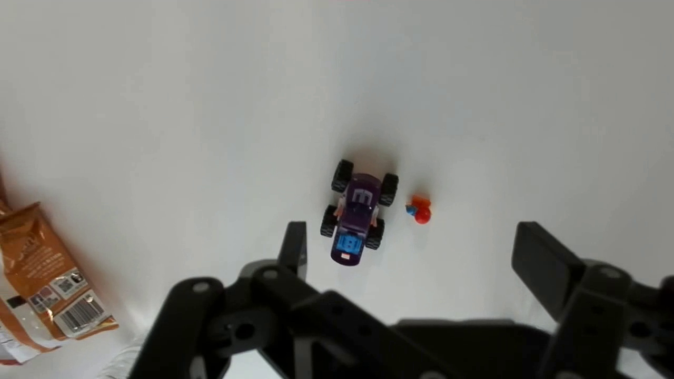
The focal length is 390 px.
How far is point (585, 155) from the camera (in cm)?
32.5
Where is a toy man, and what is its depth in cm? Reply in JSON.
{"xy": [420, 210], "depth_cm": 33.7}
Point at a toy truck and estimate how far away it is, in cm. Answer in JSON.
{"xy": [363, 202], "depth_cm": 30.7}
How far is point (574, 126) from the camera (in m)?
0.320
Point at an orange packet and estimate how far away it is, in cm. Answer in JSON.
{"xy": [50, 284], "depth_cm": 35.5}
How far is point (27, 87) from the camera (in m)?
0.350
